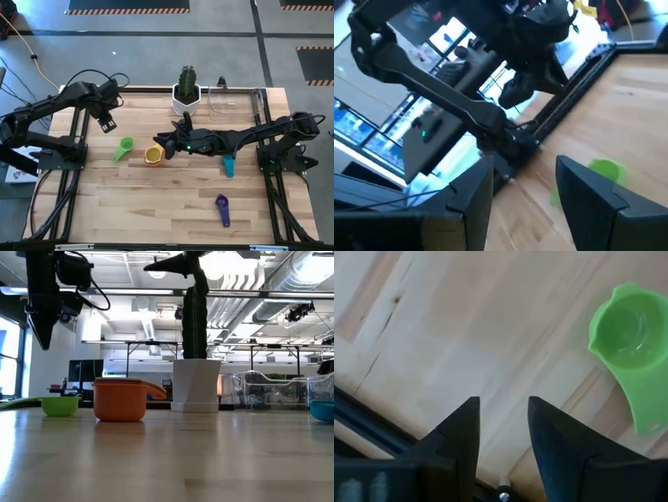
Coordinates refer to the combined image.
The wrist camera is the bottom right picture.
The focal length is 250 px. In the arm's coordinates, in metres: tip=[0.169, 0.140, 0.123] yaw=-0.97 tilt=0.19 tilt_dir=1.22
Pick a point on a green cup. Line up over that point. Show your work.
Green cup: pixel (637, 333)
Spot straight below the gripper: (510, 358)
Gap right in the picture ≈ 0.113 m
Gap up in the picture ≈ 0.024 m
Picture right, in the arm's axes = (cos(yaw), sin(yaw)) = (cos(-0.97), sin(-0.97)) = (0.565, -0.825)
Picture up, in the arm's axes = (-sin(yaw), cos(yaw)) = (0.825, 0.565)
Move = gap right * picture right + gap up * picture up = 0.113 * (0.565, -0.825) + 0.024 * (0.825, 0.565) = (0.084, -0.080) m
Goal = tip + move = (0.169, 0.140) + (0.084, -0.080) = (0.253, 0.060) m
Distance to move = sqrt(0.084^2 + (-0.080)^2) = 0.116 m
Lined up before the move (within 0.02 m)? 0.116 >= 0.02, so no
